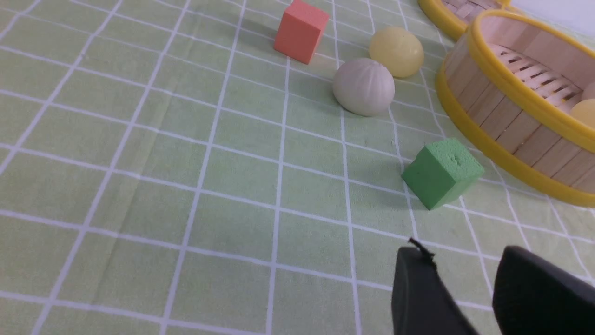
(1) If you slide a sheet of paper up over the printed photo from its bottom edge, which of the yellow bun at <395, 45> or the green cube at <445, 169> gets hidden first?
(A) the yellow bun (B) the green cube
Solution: B
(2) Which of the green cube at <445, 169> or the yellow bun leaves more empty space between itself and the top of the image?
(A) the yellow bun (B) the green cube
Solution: B
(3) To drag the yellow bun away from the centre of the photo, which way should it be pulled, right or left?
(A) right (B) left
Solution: A
